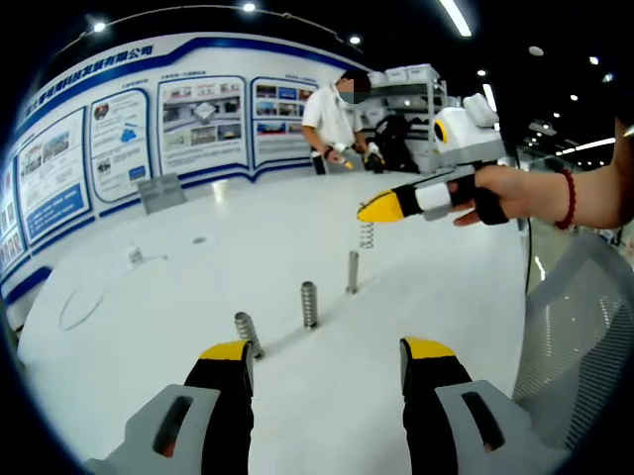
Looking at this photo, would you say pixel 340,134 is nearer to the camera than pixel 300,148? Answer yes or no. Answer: Yes.
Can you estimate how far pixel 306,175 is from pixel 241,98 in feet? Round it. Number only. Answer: 4
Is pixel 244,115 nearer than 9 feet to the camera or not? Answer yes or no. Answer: Yes.
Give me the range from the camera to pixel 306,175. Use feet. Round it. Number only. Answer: 9
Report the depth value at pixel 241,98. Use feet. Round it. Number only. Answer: 6
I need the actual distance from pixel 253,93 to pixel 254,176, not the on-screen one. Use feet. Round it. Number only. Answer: 3
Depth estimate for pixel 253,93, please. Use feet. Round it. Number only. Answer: 6
